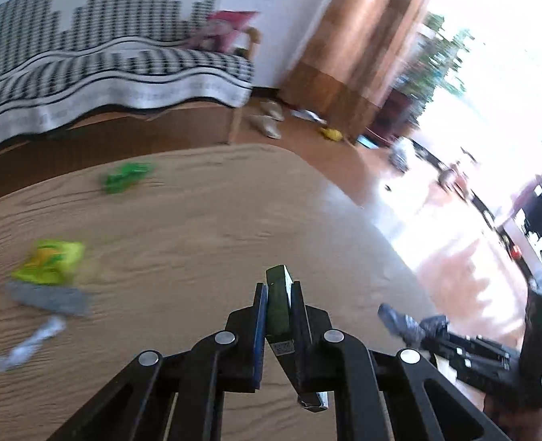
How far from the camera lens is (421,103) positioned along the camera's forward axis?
6.151 ft

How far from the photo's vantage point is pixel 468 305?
105.8 cm

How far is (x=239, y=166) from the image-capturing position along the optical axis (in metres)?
0.435

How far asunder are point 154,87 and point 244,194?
67.8 centimetres

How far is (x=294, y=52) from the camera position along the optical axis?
1816 mm

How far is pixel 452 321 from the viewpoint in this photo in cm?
93.5

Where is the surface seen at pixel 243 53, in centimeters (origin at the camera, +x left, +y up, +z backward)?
(13.2, 79.3, -97.2)

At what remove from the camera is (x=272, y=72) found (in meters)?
1.892

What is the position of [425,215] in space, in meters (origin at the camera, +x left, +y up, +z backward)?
(-1.134, 0.046, -1.558)

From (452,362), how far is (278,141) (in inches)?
58.82

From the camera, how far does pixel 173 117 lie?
1.363 m

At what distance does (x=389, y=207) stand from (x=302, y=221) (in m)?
1.254

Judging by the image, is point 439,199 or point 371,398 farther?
point 439,199

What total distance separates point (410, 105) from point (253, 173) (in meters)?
2.239

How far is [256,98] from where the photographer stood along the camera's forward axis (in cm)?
196.5

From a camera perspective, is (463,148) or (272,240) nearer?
(272,240)

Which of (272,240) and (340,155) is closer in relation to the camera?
(272,240)

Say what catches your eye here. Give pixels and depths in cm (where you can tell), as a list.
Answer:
- flat silver wrapper [51,299]
- green toy [126,175]: 30.0 cm
- round wooden table [193,229]: 31.0 cm
- small twisted silver scrap [27,348]
- flat white-and-green box [278,310]: 9.8 cm
- yellow-green snack bag [49,261]
